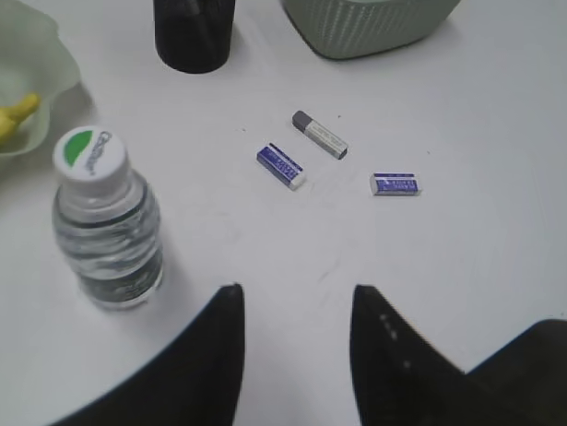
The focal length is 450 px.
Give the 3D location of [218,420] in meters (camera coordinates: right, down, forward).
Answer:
(-0.012, 0.040, 0.090)

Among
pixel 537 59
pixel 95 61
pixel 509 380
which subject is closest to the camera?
pixel 509 380

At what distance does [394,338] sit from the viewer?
0.296 feet

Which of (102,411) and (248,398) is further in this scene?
(248,398)

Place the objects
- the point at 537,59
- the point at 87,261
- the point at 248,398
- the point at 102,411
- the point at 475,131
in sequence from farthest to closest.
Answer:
the point at 537,59 > the point at 475,131 > the point at 248,398 > the point at 87,261 > the point at 102,411

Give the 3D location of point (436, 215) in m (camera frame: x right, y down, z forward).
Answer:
(0.149, 0.002, 0.442)

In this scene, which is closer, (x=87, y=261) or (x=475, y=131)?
(x=87, y=261)

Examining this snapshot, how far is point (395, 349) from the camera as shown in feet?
0.28

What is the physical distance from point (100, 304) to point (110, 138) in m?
0.16

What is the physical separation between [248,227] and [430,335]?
178 millimetres

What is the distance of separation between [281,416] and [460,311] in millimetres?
180

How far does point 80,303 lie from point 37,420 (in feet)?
0.26

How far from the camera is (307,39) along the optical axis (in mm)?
515

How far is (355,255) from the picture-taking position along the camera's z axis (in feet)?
1.33

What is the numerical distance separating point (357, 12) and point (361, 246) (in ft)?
0.75

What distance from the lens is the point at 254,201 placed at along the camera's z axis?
0.41 meters

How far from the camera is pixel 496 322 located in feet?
1.32

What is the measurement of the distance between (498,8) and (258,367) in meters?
0.58

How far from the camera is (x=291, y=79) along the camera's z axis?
0.49m

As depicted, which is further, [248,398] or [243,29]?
[243,29]

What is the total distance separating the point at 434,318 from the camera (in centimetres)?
39.2

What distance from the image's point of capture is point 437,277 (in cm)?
41.1

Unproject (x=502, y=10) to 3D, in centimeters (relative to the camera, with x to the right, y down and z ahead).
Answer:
(30.6, -28.2, 62.5)
